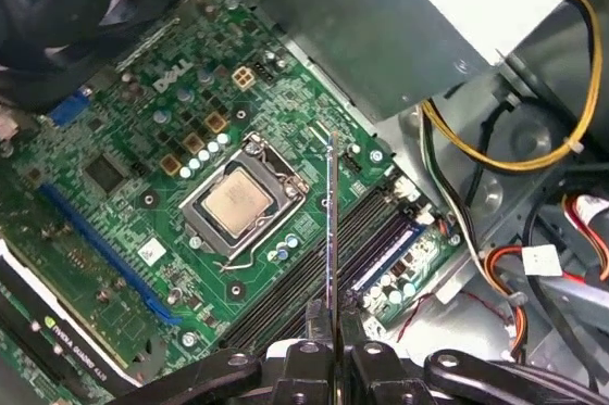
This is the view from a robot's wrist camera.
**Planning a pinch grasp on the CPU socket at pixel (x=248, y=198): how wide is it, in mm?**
66 mm

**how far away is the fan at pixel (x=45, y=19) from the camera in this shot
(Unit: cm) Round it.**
15 cm

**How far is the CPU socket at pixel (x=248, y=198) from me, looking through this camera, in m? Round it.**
0.26 m

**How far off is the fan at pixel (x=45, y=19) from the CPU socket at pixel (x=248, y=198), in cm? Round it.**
14 cm

